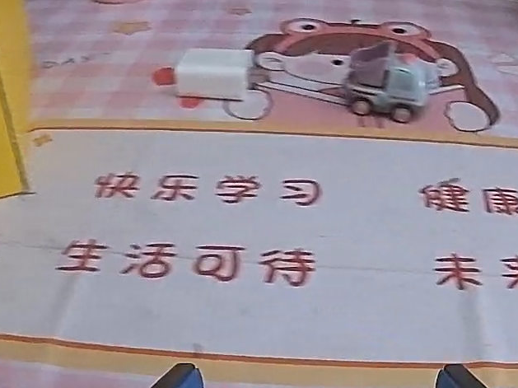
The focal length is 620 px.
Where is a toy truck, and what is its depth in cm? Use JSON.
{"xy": [389, 87], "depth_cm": 41.6}
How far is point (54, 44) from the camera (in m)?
0.525
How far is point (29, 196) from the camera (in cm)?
34.8
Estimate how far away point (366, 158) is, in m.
0.390
